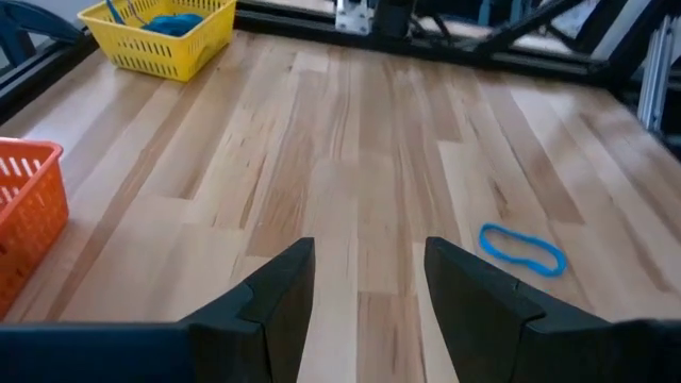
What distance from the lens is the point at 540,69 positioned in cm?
53.0

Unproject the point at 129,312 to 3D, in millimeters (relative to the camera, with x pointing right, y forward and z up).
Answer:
(-131, 209, -72)

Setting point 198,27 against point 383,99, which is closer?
point 198,27

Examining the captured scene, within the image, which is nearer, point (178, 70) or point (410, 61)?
point (178, 70)

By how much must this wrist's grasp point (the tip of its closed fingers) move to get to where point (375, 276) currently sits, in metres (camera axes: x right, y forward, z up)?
(0.014, 0.143, -0.041)

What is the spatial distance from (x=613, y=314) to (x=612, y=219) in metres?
0.115

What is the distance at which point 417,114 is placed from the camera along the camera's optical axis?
41.2 centimetres

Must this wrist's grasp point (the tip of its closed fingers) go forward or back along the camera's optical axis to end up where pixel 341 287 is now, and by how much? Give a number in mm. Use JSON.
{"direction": "forward", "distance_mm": 132}

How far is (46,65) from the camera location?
13.49 inches

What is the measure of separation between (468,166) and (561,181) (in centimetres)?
10.2

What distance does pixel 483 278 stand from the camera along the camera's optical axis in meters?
0.075

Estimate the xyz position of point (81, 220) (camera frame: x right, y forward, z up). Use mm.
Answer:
(-190, 248, -19)

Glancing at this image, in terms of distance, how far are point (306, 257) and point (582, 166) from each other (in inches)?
16.26

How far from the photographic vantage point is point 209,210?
272 millimetres

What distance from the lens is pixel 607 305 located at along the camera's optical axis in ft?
0.862

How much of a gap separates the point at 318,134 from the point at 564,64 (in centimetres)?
45.2

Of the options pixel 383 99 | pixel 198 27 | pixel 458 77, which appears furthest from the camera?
pixel 458 77

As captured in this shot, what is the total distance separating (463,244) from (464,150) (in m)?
0.132

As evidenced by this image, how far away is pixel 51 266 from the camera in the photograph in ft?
0.726

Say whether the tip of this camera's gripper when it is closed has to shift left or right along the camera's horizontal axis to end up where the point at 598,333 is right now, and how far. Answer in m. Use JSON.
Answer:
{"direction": "right", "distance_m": 0.023}

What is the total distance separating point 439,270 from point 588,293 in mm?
250

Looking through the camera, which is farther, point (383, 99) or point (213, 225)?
point (383, 99)

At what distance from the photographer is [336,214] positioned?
0.287m

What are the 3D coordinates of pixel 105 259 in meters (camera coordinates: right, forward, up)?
(-0.160, 0.231, -0.044)

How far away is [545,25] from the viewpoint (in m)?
0.484

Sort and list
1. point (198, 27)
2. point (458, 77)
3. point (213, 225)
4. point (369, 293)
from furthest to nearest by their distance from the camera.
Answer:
point (458, 77)
point (198, 27)
point (213, 225)
point (369, 293)

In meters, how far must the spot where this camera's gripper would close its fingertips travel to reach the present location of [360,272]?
0.148
